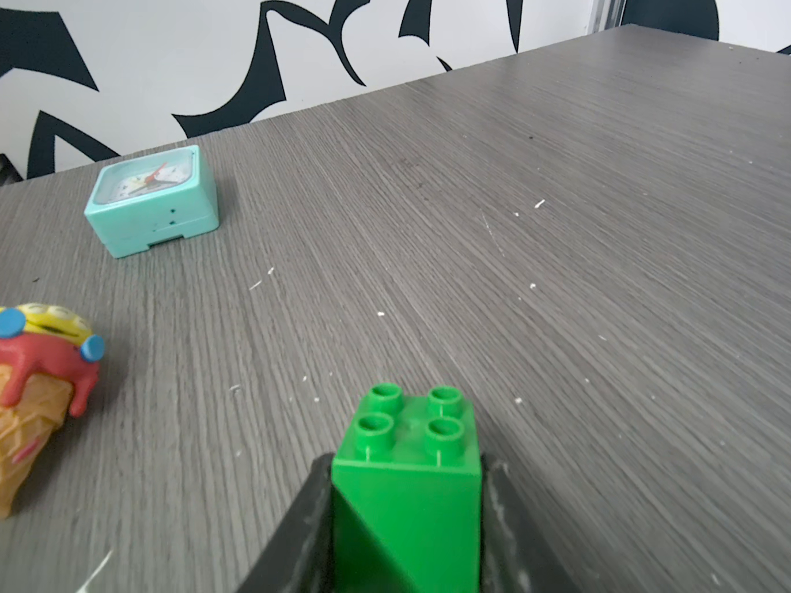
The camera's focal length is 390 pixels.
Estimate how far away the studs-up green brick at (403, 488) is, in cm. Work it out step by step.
Actual size ~ 3.0 cm
Edges: (335, 488), (480, 488)
Apparent size = 480 - 335 = 145 px
Depth = focal length * actual size / apparent size = 390 * 3.0 / 145 = 8.1 cm
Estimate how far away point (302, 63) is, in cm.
43.9
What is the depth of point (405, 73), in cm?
49.5
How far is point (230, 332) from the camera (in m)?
0.176
